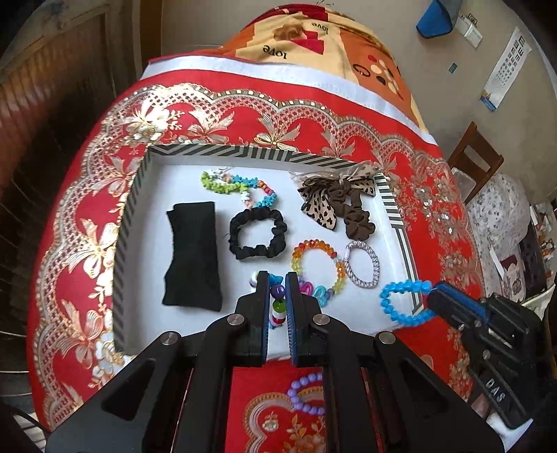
How wide is the black scrunchie located at 277,244, so I know how far to open the claw in mm?
Answer: 60 millimeters
I'd like to know which is nearer the camera: the black scrunchie located at 277,244 or the black pouch located at 192,280.
Answer: the black pouch
